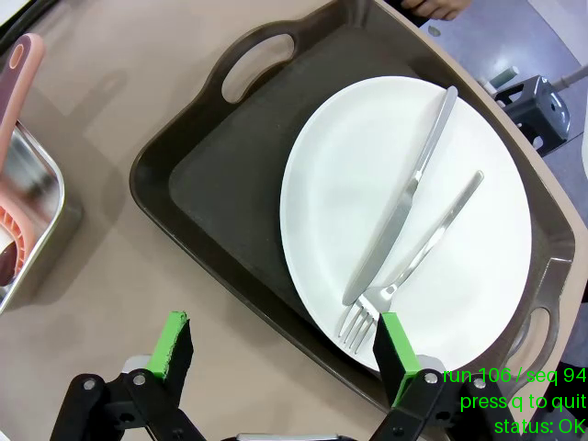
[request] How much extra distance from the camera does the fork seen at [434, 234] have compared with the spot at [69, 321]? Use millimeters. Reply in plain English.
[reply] Just about 65 millimeters.
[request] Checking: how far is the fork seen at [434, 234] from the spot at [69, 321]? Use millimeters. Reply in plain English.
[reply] About 308 millimeters.
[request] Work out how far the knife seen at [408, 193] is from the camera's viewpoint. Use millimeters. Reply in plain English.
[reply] It's roughly 269 millimeters from the lens.
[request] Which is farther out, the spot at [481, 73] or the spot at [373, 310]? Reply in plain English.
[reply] The spot at [481, 73] is deeper.
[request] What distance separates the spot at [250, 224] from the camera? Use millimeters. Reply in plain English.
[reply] It's roughly 246 millimeters from the lens.
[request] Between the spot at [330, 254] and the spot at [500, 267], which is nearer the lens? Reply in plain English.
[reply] The spot at [330, 254], by the look of it.
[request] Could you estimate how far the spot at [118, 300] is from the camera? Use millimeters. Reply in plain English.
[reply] About 218 millimeters.
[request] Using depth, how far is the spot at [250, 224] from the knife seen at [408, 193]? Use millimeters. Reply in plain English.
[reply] Close to 133 millimeters.
